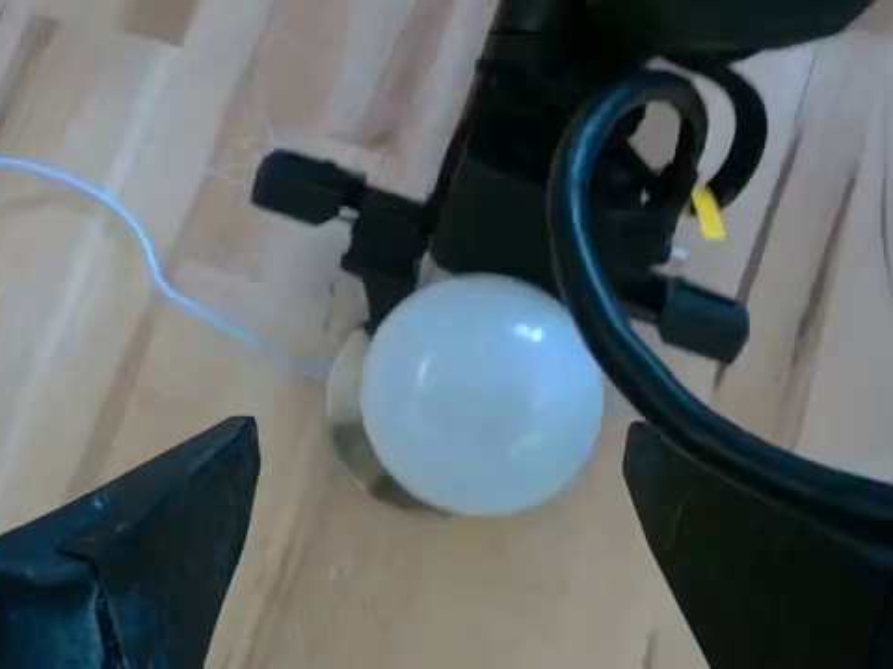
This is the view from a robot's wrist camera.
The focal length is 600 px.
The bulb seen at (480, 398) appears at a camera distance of 15 centimeters.
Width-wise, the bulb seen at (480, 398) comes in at 6 centimeters.
